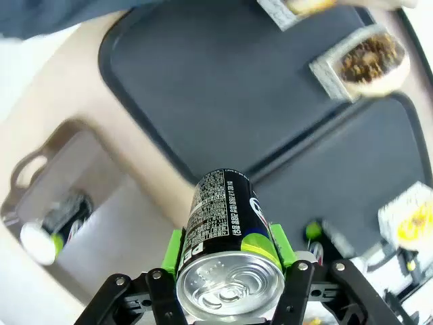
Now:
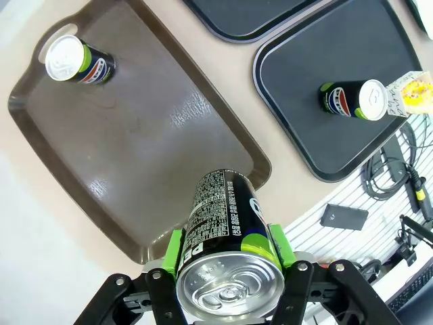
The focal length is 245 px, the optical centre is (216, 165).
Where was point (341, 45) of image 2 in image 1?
[341, 176]
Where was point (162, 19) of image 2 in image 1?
[133, 158]
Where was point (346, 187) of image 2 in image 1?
hidden
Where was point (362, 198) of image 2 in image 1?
hidden
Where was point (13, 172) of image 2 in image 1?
[17, 262]
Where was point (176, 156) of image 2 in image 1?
hidden
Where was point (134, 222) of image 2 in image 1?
hidden
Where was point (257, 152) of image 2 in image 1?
hidden
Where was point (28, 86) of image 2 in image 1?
[14, 203]
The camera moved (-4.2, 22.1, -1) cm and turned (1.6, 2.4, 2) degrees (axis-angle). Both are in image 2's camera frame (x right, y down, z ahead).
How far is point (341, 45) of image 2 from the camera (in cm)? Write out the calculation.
Same point in image 1: (341, 176)
Lens distortion: too large to triangulate
Estimated depth ≈ 33.9 cm
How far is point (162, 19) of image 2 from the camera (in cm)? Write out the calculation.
Same point in image 1: (133, 158)
Lens distortion: too large to triangulate
Estimated depth ≈ 31.4 cm
